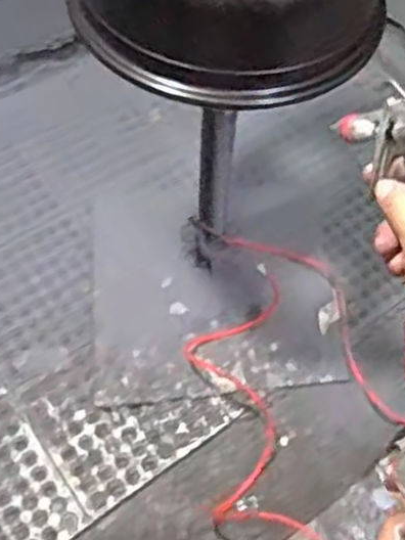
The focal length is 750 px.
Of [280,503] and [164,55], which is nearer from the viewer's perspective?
[164,55]

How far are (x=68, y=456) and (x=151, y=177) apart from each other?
25.07 inches

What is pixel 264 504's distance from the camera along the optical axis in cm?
141.7

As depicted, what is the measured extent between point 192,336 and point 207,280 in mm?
133

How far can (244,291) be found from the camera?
1628 mm

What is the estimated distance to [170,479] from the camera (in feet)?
4.681

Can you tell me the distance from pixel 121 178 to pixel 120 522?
0.755 meters

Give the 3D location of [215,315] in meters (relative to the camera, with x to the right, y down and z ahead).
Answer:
(0.029, 0.094, 1.596)

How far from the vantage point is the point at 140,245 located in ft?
5.471

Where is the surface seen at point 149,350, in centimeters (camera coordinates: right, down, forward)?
(-10.4, 16.0, 156.1)

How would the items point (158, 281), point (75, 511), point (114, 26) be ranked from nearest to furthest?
point (114, 26) < point (75, 511) < point (158, 281)

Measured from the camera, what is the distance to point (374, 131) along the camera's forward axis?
47.6 cm

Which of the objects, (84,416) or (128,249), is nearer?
(84,416)

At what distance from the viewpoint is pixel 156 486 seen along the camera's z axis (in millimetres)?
1422

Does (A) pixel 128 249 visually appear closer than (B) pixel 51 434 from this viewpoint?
No

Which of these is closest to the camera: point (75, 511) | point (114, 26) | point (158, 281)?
point (114, 26)

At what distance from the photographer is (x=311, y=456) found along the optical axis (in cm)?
146.2

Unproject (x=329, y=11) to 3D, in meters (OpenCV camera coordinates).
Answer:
(0.157, -0.321, 0.898)

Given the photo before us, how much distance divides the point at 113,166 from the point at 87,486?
724 mm

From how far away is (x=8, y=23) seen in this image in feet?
6.190

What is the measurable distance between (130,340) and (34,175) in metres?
0.502

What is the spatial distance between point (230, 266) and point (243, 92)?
2.474 feet

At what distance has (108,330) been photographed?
1.580m
